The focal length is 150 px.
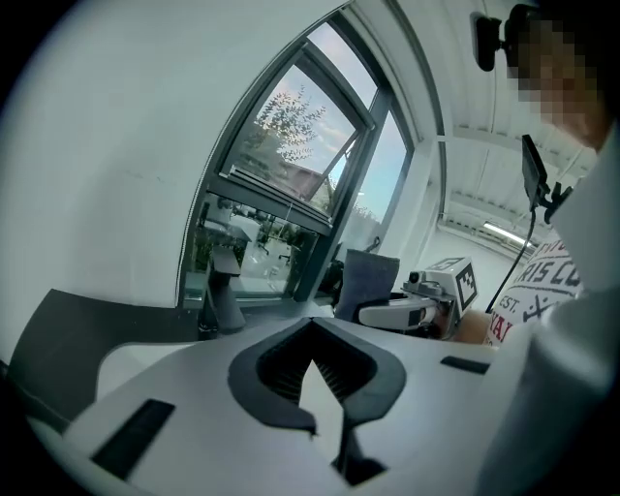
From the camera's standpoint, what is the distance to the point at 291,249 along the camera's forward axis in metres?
1.027

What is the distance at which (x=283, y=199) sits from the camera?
688 mm

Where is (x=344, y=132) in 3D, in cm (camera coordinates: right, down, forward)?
(23.5, -78.9, 83.5)

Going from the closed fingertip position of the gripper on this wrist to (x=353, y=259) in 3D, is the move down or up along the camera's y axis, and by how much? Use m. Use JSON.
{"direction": "up", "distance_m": 0.041}

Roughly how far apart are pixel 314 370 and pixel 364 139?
1.287 m

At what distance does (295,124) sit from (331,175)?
1.283ft

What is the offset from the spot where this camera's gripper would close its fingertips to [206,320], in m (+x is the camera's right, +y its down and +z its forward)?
(-0.233, 0.106, 0.152)

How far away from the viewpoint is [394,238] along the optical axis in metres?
1.462

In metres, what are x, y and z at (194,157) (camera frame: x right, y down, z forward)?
(-0.230, -0.180, 0.219)

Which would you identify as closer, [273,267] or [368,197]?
[273,267]

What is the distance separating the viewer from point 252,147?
55.5 cm

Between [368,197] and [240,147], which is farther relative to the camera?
[368,197]

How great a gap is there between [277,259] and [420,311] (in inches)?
36.25

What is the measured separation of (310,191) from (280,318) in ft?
2.325

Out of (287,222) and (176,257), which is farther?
(287,222)

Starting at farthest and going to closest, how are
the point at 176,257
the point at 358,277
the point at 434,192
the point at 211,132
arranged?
the point at 434,192
the point at 176,257
the point at 211,132
the point at 358,277

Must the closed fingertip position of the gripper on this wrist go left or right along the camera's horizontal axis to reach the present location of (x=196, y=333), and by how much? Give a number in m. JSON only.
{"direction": "left", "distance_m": 0.251}

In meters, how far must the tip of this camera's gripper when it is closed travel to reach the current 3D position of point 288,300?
1.084

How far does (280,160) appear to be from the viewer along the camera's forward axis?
0.663 meters

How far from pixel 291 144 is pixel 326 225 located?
1.719 ft

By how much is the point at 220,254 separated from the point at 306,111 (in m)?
0.860

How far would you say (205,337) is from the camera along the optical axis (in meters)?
0.245

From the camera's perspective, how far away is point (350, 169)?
3.015 ft

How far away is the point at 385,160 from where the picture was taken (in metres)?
1.232

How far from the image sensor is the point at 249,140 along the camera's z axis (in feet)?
1.748

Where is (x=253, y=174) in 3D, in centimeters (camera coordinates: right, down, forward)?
(-24.1, -31.0, 56.4)

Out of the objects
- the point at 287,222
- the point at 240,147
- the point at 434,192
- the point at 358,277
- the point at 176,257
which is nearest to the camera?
the point at 358,277
